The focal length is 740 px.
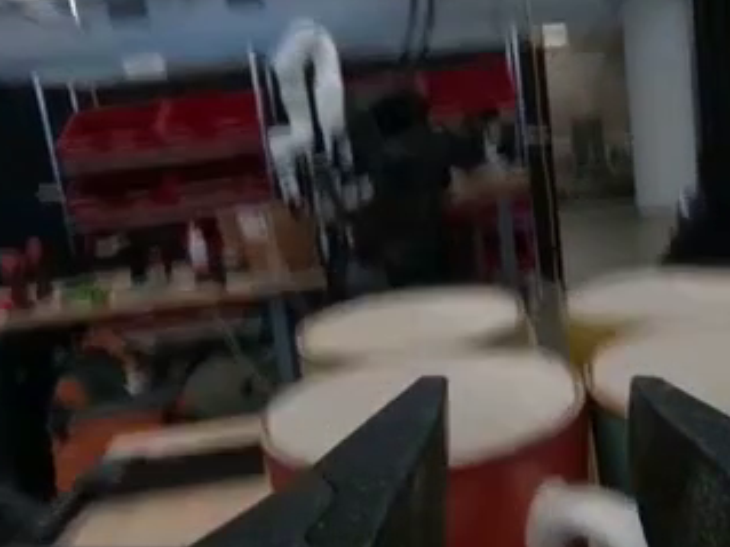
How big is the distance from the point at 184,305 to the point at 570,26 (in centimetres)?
314.1

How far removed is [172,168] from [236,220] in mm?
807

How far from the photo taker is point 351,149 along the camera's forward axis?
0.675 m

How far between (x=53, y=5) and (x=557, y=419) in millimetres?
5326

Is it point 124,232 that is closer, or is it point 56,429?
point 56,429

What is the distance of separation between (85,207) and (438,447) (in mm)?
4118

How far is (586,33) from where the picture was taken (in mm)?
4647

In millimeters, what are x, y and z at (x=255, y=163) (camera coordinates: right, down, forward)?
(-536, -557, 3918)

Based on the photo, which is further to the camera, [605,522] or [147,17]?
[147,17]

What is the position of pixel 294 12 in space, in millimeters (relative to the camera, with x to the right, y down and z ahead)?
(-422, -1642, 4823)

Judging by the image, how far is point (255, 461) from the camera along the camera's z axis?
0.892 metres

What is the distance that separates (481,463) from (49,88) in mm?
4629

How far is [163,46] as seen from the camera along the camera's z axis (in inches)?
191.27

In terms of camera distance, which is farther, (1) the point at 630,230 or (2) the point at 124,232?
(1) the point at 630,230

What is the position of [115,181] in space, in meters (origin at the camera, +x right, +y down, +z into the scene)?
(-1.217, -0.454, 3.945)

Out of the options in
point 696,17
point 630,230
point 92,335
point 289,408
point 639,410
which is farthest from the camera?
point 630,230

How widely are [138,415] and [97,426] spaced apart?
13.4cm

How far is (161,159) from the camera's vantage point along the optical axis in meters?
3.895

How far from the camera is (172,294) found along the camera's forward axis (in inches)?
118.80

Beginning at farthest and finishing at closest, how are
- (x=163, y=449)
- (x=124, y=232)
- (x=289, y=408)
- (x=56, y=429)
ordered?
(x=124, y=232) > (x=56, y=429) > (x=163, y=449) > (x=289, y=408)

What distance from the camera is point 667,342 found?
0.714ft

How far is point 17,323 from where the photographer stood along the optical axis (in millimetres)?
2988

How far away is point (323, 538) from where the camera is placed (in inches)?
2.47
